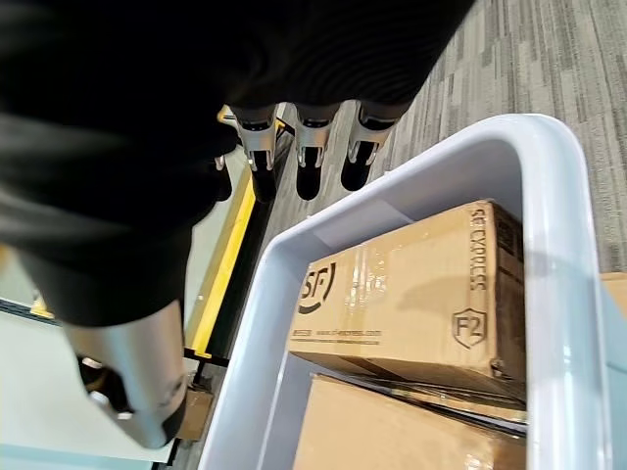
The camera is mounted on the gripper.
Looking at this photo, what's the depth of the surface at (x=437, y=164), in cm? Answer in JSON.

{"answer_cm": 19.8}

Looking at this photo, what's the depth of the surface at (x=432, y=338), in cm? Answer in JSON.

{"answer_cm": 18.3}

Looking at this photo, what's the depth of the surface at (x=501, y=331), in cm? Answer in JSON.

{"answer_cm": 15.8}

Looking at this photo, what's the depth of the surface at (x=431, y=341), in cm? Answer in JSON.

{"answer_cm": 18.4}

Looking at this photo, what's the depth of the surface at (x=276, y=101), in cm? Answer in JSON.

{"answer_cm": 8.1}

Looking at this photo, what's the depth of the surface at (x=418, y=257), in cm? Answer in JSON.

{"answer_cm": 21.7}

